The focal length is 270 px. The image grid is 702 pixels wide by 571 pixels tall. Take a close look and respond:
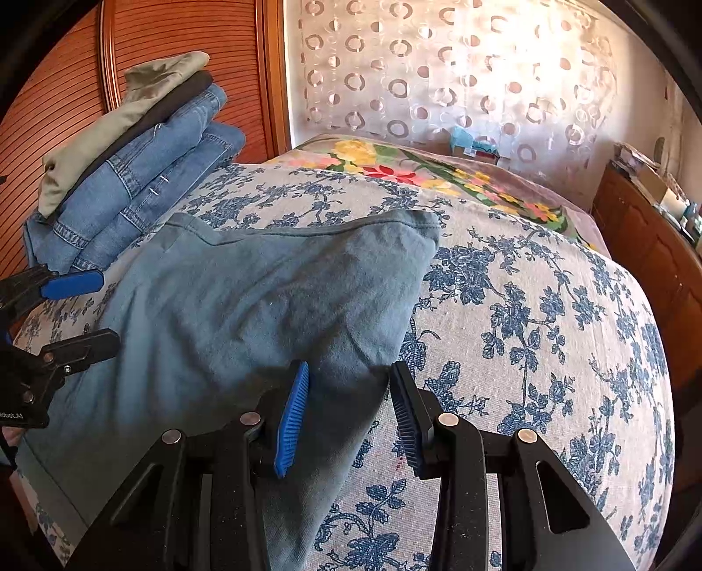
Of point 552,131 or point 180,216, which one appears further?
point 552,131

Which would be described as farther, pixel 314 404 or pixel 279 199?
pixel 279 199

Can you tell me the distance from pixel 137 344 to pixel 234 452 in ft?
0.395

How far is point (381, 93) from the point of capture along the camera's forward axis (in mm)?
1483

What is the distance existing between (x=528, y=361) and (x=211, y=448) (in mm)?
165

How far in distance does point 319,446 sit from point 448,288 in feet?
0.416

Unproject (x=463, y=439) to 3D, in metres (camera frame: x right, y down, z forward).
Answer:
(0.034, 0.039, 0.066)

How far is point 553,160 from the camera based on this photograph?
1.267 meters

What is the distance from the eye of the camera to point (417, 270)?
0.515 ft

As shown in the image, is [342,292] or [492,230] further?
[492,230]

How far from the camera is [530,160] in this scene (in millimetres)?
1364

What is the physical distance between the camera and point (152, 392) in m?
0.114

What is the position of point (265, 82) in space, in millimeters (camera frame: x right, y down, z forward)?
(-365, -978, 885)

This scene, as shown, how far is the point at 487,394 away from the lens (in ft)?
0.408

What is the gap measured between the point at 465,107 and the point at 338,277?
1.917 meters

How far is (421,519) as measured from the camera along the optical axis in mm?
87

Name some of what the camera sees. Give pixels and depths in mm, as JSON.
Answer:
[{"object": "pants", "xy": [246, 308], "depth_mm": 147}, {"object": "bed", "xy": [548, 315], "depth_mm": 157}]

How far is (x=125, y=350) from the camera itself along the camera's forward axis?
125 mm
